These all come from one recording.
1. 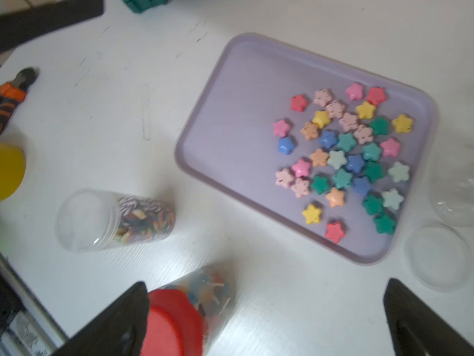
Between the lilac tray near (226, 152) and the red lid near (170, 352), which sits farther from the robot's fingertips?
the lilac tray
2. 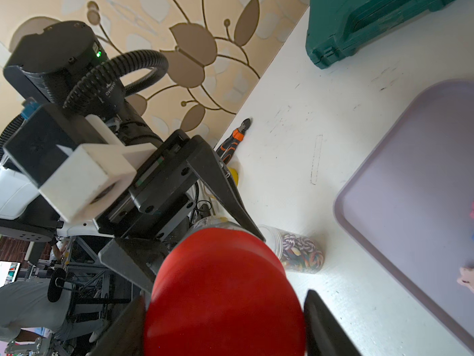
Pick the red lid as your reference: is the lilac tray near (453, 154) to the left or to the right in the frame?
right
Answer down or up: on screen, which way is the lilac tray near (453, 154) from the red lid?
up
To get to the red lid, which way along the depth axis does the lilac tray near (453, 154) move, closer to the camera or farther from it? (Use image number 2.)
closer
